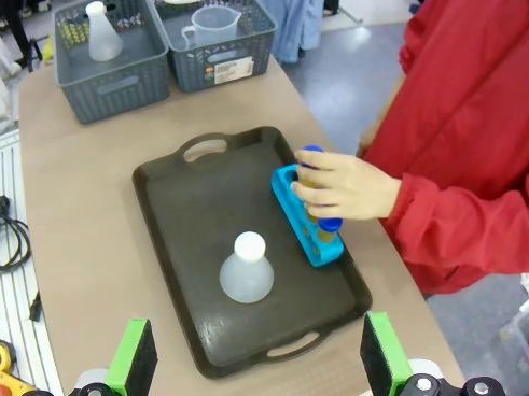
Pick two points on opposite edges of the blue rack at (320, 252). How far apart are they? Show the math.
Actual size ~ 17.3 cm
Opposite edges: (282, 167), (331, 261)
Apparent size = sqrt((331 - 282)**2 + (261 - 167)**2) = 106 px
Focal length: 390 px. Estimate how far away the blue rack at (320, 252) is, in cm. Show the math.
Depth = focal length * actual size / apparent size = 390 * 17.3 / 106 = 63.7 cm
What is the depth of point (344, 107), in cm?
204.1
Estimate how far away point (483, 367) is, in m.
1.38
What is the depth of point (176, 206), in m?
0.67
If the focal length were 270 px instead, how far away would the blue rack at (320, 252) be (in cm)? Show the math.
Depth = focal length * actual size / apparent size = 270 * 17.3 / 106 = 44.1 cm
